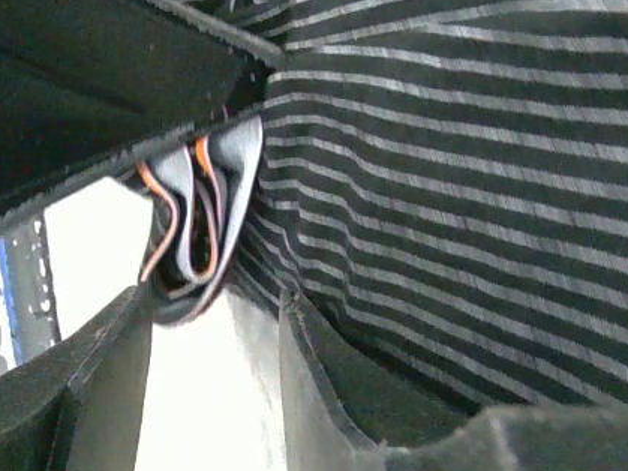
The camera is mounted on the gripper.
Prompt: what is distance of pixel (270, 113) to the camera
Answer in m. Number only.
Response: 0.147

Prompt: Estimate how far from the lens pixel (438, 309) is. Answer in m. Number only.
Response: 0.113

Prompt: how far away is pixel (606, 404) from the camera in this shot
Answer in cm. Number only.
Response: 9.4

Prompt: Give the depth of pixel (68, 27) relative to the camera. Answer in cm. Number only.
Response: 12.1

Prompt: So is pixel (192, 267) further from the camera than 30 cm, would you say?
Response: no

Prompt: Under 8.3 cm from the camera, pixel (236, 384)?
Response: no

